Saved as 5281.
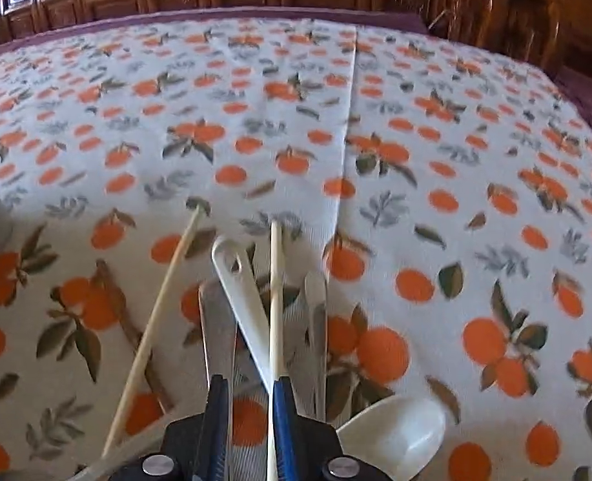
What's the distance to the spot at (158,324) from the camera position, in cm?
~17.6 centimeters.
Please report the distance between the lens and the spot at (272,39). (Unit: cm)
~47.0 centimeters.
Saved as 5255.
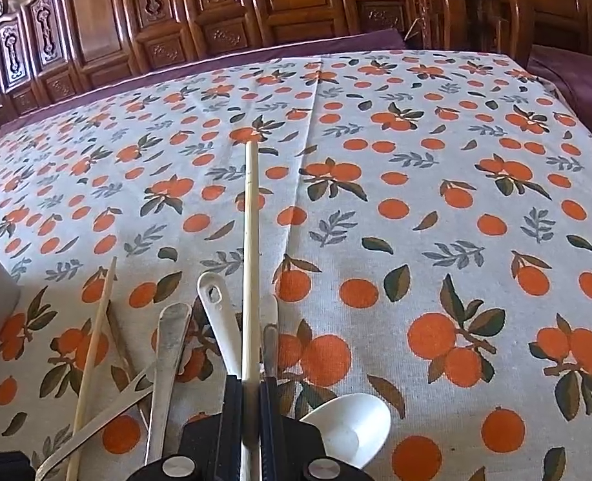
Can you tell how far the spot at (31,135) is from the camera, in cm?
~61.6 centimeters.
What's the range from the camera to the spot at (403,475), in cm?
~13.6 centimeters.
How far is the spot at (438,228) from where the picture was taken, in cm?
~24.2 centimeters.
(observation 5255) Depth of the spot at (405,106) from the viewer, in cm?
~38.6 centimeters.
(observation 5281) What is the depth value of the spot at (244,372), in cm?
~16.1 centimeters.
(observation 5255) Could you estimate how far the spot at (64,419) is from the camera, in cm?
~17.2 centimeters.
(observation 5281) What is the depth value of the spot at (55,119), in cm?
~33.3 centimeters.
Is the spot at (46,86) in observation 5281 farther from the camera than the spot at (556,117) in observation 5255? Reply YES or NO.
YES.
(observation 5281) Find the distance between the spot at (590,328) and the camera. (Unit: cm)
~18.2 centimeters.
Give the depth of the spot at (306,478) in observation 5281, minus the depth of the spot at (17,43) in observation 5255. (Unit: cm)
-114.0 centimeters.
